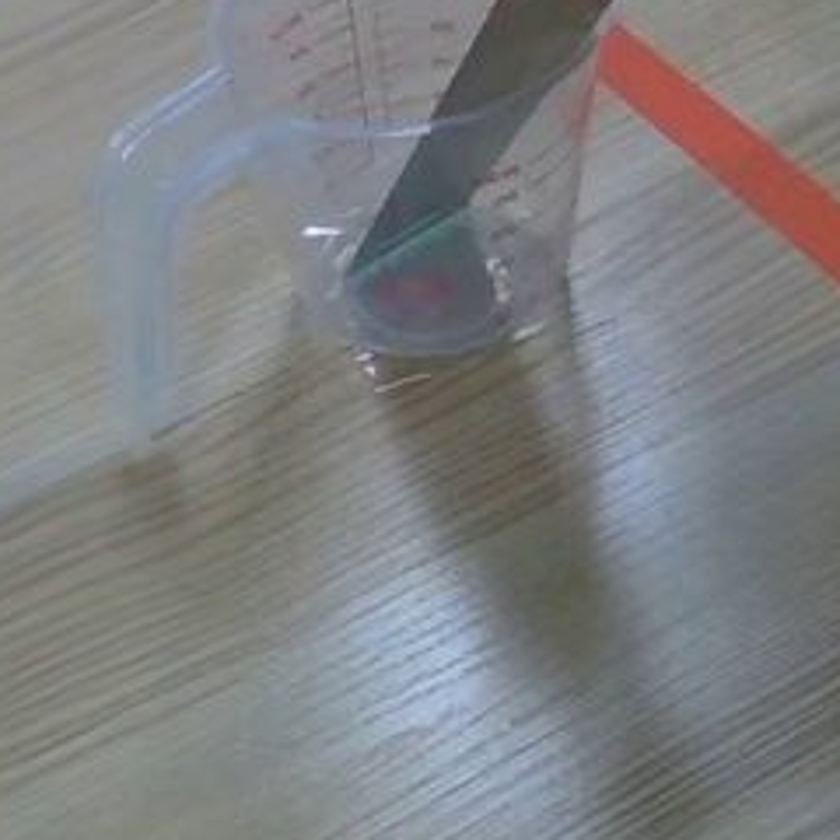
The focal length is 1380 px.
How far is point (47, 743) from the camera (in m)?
0.324
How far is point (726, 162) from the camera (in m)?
0.383
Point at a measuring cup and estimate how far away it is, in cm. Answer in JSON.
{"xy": [348, 19], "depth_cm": 35.2}
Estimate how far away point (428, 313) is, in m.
0.346
